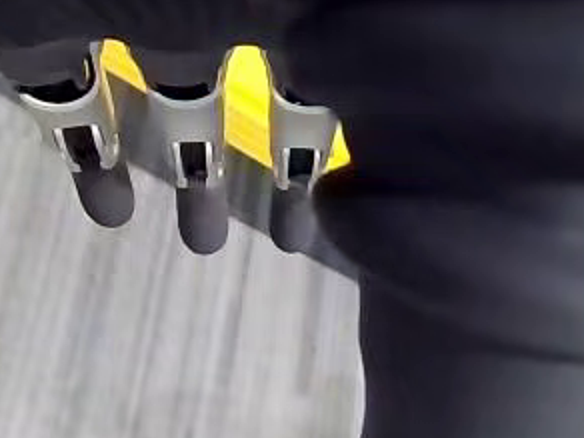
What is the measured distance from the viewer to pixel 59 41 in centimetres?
10.1

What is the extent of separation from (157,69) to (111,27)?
0.187 feet

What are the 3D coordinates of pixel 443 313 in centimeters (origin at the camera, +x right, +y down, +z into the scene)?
(1.7, 1.1, 6.7)

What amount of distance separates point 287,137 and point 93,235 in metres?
0.546

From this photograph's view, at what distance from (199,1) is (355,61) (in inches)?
1.07

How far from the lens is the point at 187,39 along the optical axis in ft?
0.301

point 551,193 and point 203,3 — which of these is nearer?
point 551,193

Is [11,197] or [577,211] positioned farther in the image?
[11,197]

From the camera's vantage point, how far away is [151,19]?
0.088m

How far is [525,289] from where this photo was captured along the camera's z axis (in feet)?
0.194

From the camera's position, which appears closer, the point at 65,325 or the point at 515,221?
the point at 515,221

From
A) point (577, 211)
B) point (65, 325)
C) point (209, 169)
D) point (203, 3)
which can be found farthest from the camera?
point (65, 325)

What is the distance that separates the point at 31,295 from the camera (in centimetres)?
59.9

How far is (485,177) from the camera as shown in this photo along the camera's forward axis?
0.061 metres

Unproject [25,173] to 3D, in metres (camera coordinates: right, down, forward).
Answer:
(-0.265, -0.042, 0.633)

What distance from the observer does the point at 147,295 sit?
26.68 inches

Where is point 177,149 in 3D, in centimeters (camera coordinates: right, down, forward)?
(-3.2, -1.9, 17.9)

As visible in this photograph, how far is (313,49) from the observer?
7.0cm

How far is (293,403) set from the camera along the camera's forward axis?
0.745 m

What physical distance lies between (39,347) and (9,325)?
1.33 inches

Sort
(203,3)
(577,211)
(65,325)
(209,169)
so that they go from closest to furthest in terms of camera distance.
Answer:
(577,211) < (203,3) < (209,169) < (65,325)

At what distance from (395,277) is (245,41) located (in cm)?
4.3

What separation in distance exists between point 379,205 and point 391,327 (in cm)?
1.7
